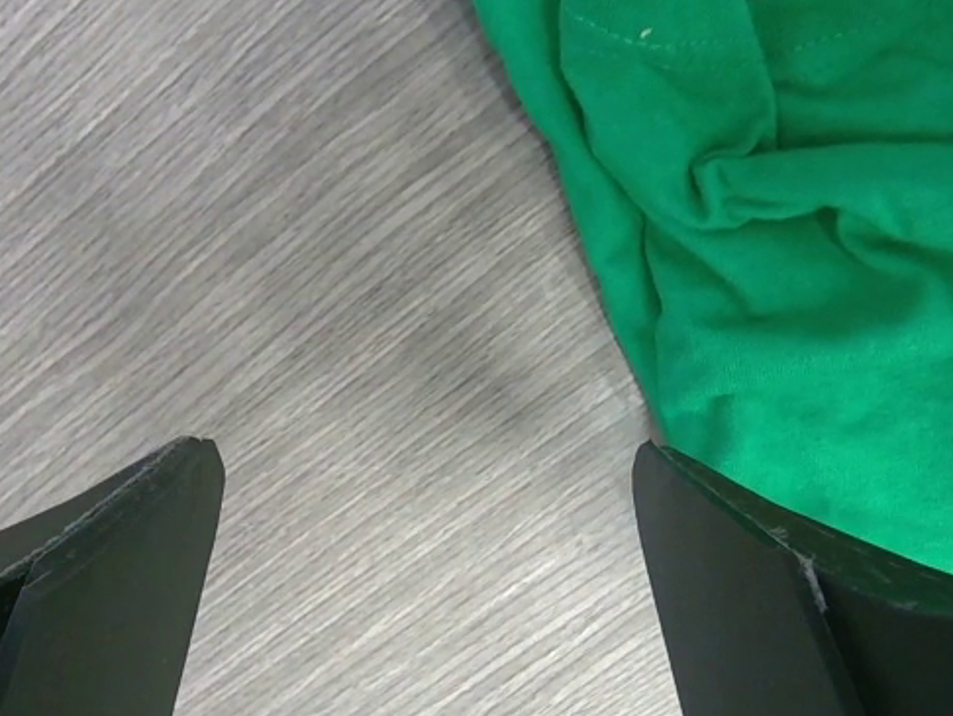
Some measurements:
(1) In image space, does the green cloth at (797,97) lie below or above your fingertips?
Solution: above
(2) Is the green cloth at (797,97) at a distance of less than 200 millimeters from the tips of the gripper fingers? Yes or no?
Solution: yes
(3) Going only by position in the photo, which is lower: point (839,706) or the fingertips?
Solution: point (839,706)
